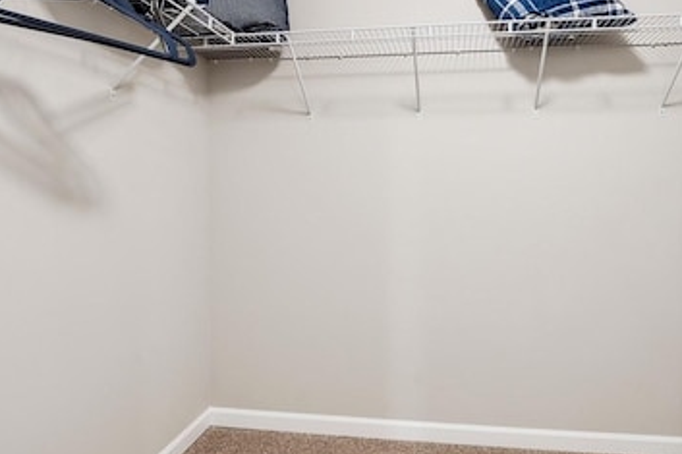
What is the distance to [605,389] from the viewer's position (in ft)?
5.24

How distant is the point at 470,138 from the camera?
1.65 metres

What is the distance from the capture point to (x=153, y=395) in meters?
1.72

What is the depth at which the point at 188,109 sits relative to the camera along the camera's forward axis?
1810 millimetres

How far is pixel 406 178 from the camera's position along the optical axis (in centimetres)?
174

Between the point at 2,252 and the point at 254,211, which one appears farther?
the point at 254,211

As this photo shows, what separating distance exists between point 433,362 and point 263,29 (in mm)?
1466

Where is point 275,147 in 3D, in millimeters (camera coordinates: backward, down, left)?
(-1882, -347, 247)

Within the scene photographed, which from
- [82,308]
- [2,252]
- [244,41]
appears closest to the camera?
[2,252]

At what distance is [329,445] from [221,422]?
19.9 inches

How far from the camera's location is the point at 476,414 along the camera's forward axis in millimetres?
1755

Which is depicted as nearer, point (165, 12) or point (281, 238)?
point (165, 12)

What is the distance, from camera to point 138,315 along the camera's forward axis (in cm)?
162

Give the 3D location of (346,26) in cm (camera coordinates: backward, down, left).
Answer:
(-174, -83, -4)

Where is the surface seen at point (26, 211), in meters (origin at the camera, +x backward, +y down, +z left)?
(-1.24, -0.05, 0.76)

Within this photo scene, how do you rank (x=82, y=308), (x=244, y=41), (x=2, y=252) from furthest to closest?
(x=244, y=41)
(x=82, y=308)
(x=2, y=252)

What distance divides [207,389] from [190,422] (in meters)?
0.14

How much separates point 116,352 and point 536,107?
5.49 feet

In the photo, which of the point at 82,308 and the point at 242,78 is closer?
the point at 82,308

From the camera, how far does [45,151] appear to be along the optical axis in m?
1.28

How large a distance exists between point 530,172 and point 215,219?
134cm

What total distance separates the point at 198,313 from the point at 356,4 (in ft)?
4.67

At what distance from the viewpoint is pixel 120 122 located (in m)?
1.50
